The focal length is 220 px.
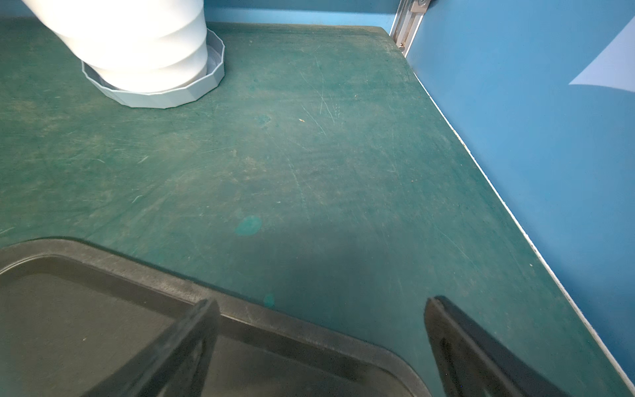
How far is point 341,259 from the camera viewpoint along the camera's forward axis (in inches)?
6.99

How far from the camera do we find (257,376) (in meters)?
0.132

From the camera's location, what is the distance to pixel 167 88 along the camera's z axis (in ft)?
0.720

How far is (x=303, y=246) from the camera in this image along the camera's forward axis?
17.9 centimetres

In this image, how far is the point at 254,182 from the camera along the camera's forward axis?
0.671 feet

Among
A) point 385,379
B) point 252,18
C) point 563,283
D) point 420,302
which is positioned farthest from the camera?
point 252,18

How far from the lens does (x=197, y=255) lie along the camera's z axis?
6.46 inches

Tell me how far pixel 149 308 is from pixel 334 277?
0.124m

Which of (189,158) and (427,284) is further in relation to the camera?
(189,158)

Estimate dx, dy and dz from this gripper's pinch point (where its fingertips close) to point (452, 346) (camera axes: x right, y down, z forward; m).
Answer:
(0.043, 0.000, -0.016)

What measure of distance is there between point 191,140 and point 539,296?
335mm

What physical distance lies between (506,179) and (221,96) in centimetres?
37.2

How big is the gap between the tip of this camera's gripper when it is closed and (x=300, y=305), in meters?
0.068

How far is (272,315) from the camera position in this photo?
0.150 meters

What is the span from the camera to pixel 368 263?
17.9 centimetres

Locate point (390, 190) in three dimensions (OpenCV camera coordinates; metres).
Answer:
(0.074, -0.002, 0.222)

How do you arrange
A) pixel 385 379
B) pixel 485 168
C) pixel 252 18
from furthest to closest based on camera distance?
pixel 252 18
pixel 485 168
pixel 385 379

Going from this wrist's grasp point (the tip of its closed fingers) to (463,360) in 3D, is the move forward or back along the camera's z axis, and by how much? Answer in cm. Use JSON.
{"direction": "back", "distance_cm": 2.0}

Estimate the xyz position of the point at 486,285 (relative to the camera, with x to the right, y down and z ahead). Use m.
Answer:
(0.140, 0.072, 0.183)

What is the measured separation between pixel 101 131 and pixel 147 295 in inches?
6.38

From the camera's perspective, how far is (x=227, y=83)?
0.895ft

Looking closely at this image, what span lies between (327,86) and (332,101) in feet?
0.092

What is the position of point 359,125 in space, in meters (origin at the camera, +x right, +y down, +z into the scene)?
(0.052, -0.073, 0.266)

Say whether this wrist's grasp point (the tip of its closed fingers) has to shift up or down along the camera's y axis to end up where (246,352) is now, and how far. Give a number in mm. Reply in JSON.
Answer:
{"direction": "down", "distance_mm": 42}

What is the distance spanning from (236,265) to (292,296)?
0.047m

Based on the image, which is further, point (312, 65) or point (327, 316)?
point (312, 65)
